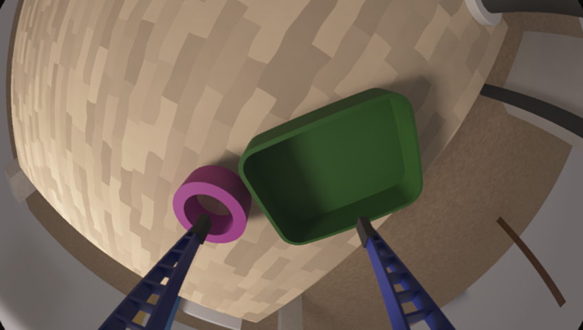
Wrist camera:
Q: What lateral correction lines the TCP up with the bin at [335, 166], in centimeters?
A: For the bin at [335, 166]: 6.7 centimeters right.
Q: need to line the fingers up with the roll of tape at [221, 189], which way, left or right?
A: I'd say left.
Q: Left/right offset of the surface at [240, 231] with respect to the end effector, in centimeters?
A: Estimate: 6.7 centimeters left.
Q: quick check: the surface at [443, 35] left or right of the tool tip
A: I'm going with right.
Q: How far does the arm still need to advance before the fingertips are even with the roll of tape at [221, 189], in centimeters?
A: It's 9.8 centimeters.
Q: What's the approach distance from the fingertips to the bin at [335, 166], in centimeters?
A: Approx. 14.3 centimeters.
